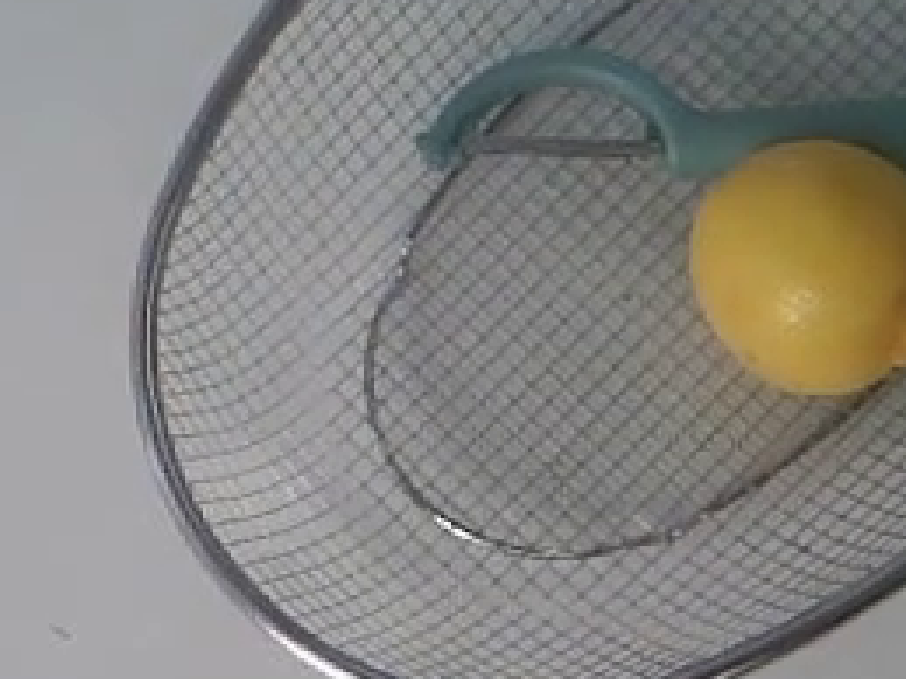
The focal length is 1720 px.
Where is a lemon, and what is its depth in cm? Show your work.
Pixel: (820, 250)
Edge pixels: (762, 152), (883, 377)
Size in the image = √((883 − 762)² + (377 − 152)²) = 255 px
Physical size ≈ 6.1 cm
Depth = focal length × physical size ÷ size in the image = 1720 × 6.1 ÷ 255 = 41.1 cm
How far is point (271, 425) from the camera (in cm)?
48.1
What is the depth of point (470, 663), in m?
0.46
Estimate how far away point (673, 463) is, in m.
0.46
